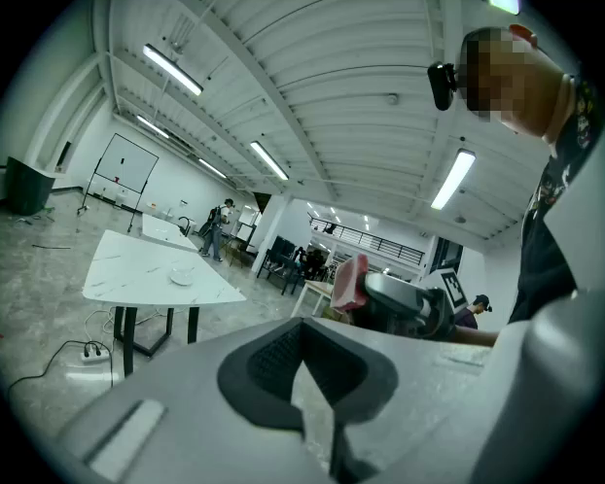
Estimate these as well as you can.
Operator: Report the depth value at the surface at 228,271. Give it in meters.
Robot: 3.24 meters
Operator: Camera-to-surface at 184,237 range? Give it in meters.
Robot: 2.06 meters
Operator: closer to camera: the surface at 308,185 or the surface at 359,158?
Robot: The surface at 359,158
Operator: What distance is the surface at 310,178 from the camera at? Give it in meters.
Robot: 3.25 meters
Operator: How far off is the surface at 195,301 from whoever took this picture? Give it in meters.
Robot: 0.50 meters
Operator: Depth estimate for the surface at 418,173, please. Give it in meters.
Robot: 1.83 meters
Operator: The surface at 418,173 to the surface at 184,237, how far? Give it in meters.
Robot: 3.93 meters
